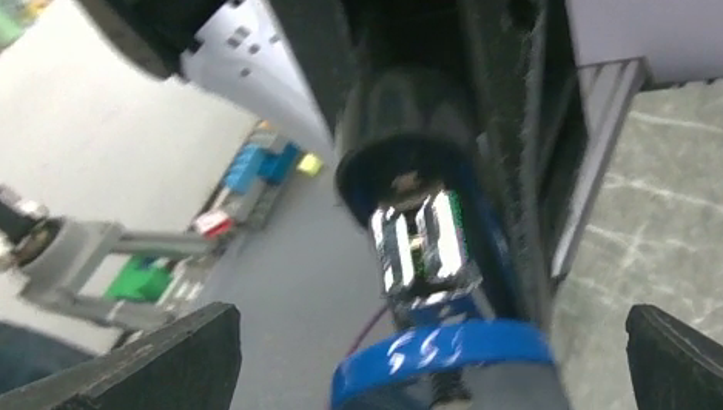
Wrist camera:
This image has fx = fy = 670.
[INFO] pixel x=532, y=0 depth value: 15.3 centimeters
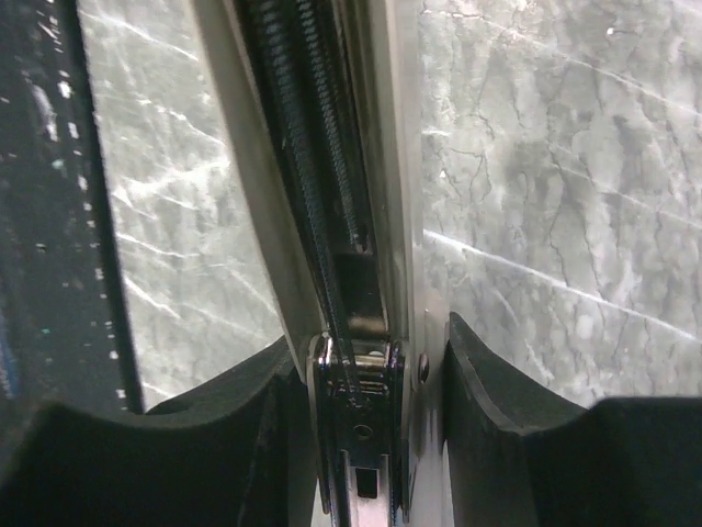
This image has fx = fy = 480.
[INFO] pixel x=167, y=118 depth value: 20.5 centimeters
